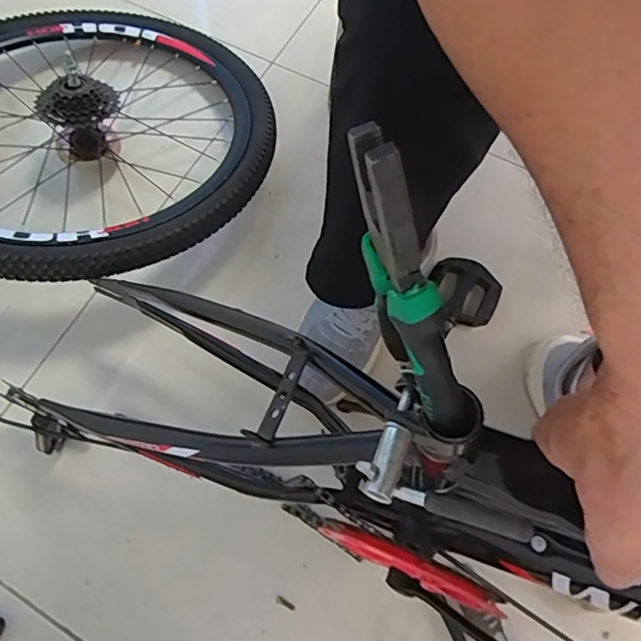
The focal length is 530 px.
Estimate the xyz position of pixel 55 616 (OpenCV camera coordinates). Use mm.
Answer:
(-278, 304, 584)

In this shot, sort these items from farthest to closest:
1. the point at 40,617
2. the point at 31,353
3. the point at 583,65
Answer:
1. the point at 31,353
2. the point at 40,617
3. the point at 583,65

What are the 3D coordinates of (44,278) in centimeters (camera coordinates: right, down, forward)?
(-29.8, -4.7, 55.8)

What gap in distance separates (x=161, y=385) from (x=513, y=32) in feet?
1.920

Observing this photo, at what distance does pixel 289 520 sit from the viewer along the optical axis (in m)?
0.634

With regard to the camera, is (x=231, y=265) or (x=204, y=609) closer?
(x=204, y=609)

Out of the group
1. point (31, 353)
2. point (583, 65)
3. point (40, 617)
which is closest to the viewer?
point (583, 65)

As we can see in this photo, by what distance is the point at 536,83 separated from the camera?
0.606ft

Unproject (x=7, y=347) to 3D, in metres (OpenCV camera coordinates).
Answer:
(-0.392, 0.032, 0.657)

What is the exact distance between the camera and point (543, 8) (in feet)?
0.566

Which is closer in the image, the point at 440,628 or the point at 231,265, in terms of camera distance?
the point at 440,628

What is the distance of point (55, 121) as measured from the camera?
64.1cm

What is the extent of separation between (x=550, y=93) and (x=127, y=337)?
61.6 cm

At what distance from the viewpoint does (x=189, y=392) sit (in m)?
0.667

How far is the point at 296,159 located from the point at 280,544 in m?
0.508

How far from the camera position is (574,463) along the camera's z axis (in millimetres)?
242

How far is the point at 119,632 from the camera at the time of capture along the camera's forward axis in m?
0.585

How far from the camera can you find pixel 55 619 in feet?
1.912

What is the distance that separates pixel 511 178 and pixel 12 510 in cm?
71.4

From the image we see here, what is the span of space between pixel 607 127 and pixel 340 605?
1.873 feet

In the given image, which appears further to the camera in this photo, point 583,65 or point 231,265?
point 231,265

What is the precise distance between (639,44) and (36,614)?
0.697 metres

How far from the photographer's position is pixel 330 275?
0.571 meters
